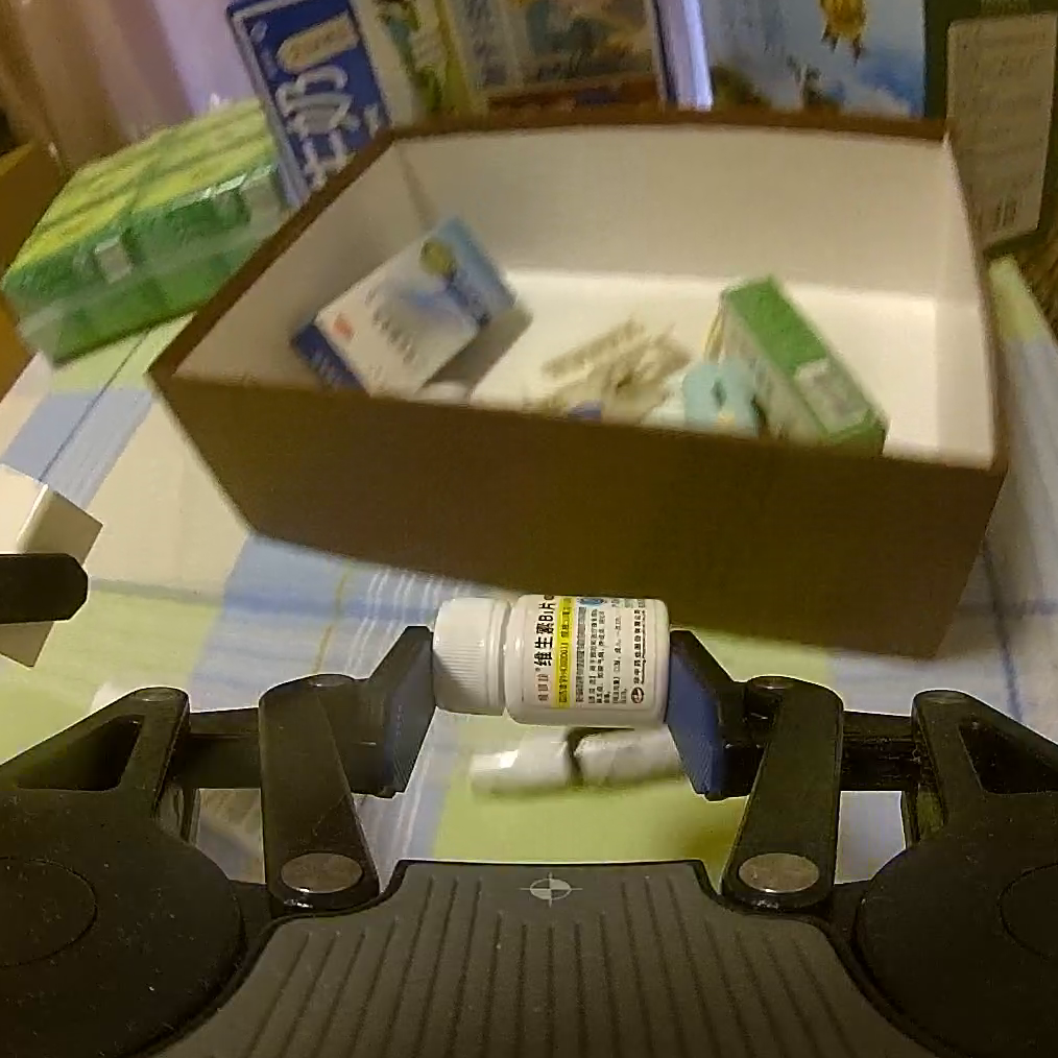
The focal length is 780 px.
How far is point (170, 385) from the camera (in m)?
0.316
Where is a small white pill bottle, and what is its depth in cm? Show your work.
Location: (542, 659)
Opposite edges: (549, 723), (552, 595)
Size in the image = √((552 - 549)² + (723 - 595)²) = 128 px
True size ≈ 2.3 cm
Distance = focal length × true size / size in the image = 780 × 2.3 / 128 = 14.0 cm
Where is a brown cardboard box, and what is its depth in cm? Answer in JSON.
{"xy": [641, 212], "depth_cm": 45.6}
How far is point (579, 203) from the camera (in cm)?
46.7
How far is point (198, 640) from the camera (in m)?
0.363
